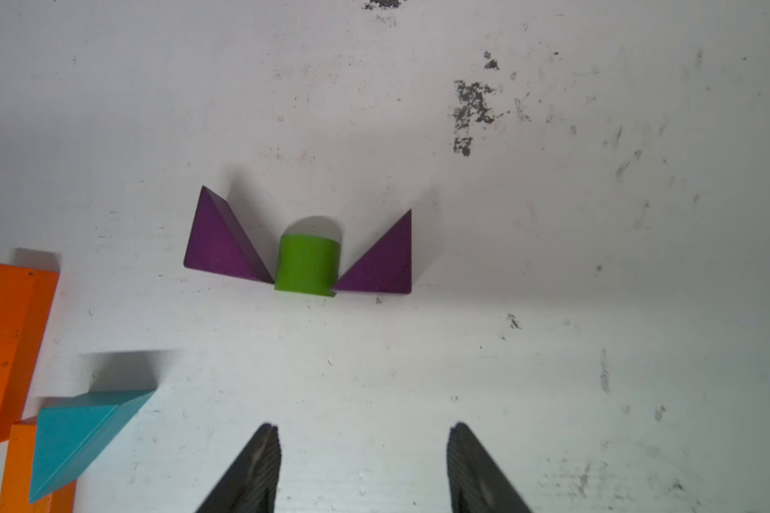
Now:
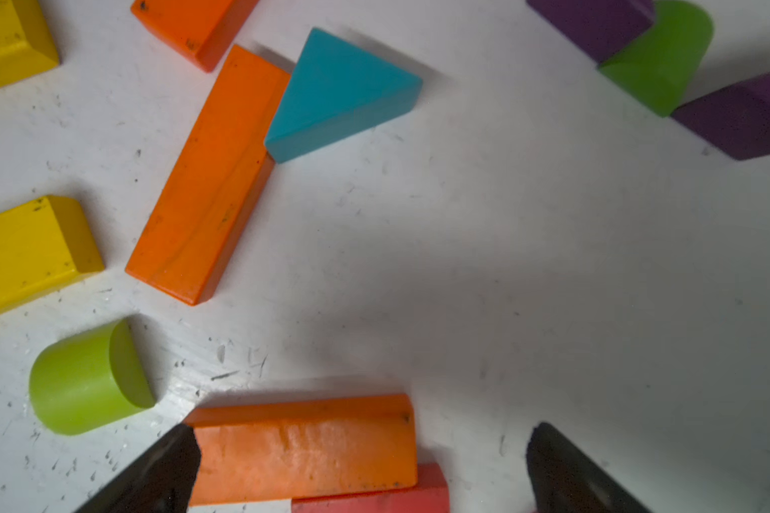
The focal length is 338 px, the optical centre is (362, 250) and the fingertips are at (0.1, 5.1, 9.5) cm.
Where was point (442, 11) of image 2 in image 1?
[157, 308]
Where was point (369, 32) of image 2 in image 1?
[111, 348]
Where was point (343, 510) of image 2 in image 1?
out of view
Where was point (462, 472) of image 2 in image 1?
out of view
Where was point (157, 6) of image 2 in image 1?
out of view
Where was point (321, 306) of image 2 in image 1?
out of view
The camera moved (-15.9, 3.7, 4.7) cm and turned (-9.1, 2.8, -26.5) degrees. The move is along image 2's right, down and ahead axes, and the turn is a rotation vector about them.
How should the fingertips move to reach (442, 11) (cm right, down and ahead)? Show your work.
Match in image 1: (157, 308)
Lens distortion: small
With the camera's turn undone = (157, 308) rotated by (9.1, -2.8, 26.5) degrees = (140, 152)
Shift in x = 140 - 442 = -302 px
Pixels from centre = 140 - 362 = -222 px
Depth = (focal length * move right - pixels from centre * move ahead) / shift = (338 * (-15.9) - (-222) * 4.7) / (-302) = (-5374.2 - (-1043.4)) / (-302) = -4330.8 / (-302) = 14.3 cm
Right of the camera ~ 3.4 cm
Down from the camera ~ -9.4 cm
Offset = (right, down, depth) - fingertips = (3.4, -9.4, 14.3) - (0.1, 5.1, 9.5) = (3.3, -14.5, 4.8) cm
Between the fingers? no
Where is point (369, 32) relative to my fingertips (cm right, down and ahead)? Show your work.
Match in image 1: (111, 348)
Lens distortion: small
With the camera's turn undone = (111, 348) rotated by (9.1, -2.8, 26.5) degrees = (80, 168)
Shift in x = 80 - 369 = -289 px
Pixels from centre = 80 - 362 = -282 px
Depth = (focal length * move right - pixels from centre * move ahead) / shift = (338 * (-15.9) - (-282) * 4.7) / (-289) = (-5374.2 - (-1325.4)) / (-289) = -4048.8 / (-289) = 14.0 cm
Right of the camera ~ 0.3 cm
Down from the camera ~ -8.4 cm
Offset = (right, down, depth) - fingertips = (0.3, -8.4, 14.0) - (0.1, 5.1, 9.5) = (0.2, -13.5, 4.5) cm
Between the fingers? no
